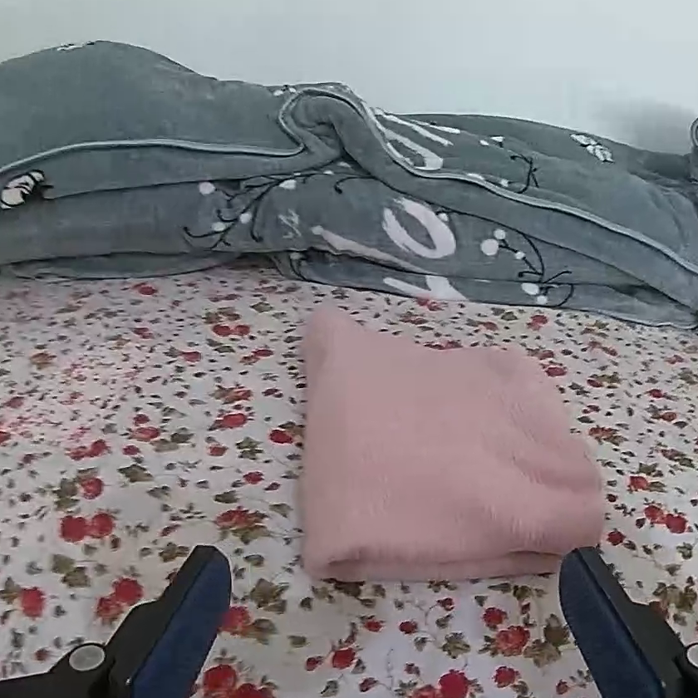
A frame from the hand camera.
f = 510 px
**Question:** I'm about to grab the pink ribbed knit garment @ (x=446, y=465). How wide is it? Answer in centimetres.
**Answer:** Best guess: 19.2 cm.

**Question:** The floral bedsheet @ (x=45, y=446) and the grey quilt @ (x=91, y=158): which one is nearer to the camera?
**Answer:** Pretty sure it's the floral bedsheet.

